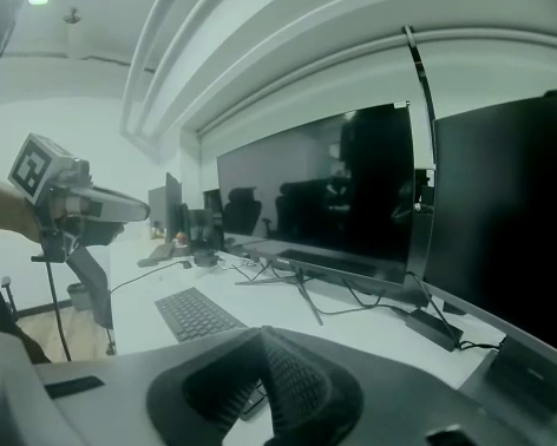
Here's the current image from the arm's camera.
Not the pixel distance, the real one: how far is the surface at <215, 198> from the surface at <115, 175> (meters)?
=> 1.388
Tell me the distance from the viewpoint to the surface at <115, 175>. (in meters)
=> 1.637
please estimate depth for the surface at <297, 249>
(in meters)
=> 0.473
distance camera the surface at <168, 248>
(in meters)
=> 0.995
Under 0.8 m from the camera, the surface at <242, 105>?
=> no
Is the camera closer to the surface at <197, 113> than to the surface at <169, 315>?
=> no
Give me the depth of the surface at <215, 198>. (in meters)
=> 1.673
